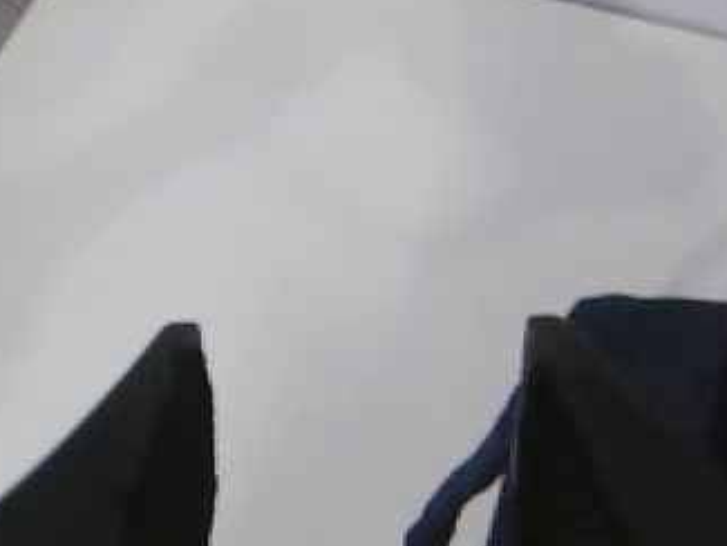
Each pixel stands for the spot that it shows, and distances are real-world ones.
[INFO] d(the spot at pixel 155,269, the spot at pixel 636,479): 52.0 cm.
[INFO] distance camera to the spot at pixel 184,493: 10.5 cm.
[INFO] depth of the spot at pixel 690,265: 44.8 cm.
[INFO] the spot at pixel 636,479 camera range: 8.6 cm.
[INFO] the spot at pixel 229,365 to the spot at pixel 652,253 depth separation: 9.2 cm.
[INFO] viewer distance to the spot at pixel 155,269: 58.9 cm.
